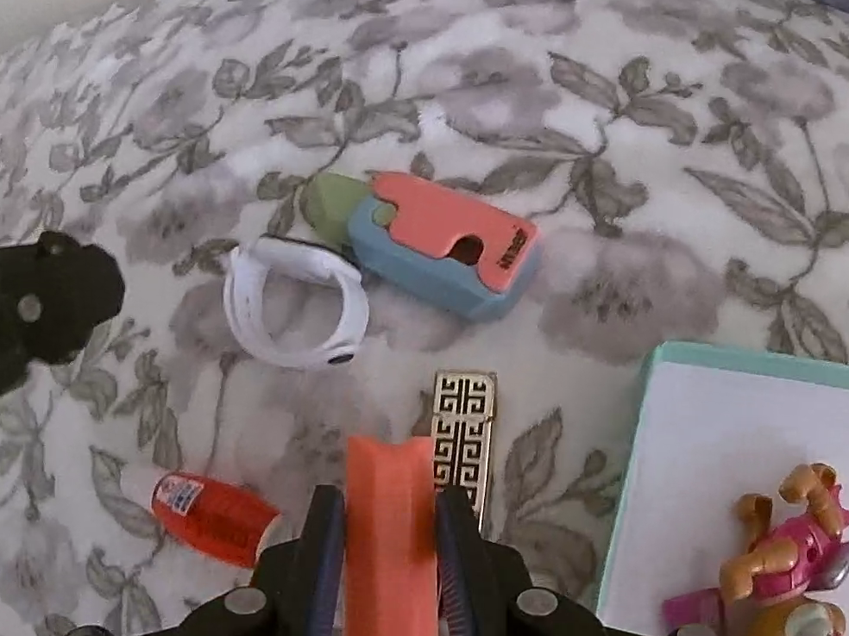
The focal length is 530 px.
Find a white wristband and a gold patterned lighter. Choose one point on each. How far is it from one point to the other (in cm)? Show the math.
White wristband: at (270, 254), depth ≈ 19.3 cm
Gold patterned lighter: at (462, 398), depth ≈ 16.8 cm
Gap across the image ≈ 8.5 cm
Depth gap = 19.3 - 16.8 = 2.5 cm
Distance = √(gap across the image² + depth gap²) = √(8.5² + 2.5²) = 8.9 cm
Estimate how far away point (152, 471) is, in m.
0.20
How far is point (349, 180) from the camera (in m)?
0.21
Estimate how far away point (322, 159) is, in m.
0.24
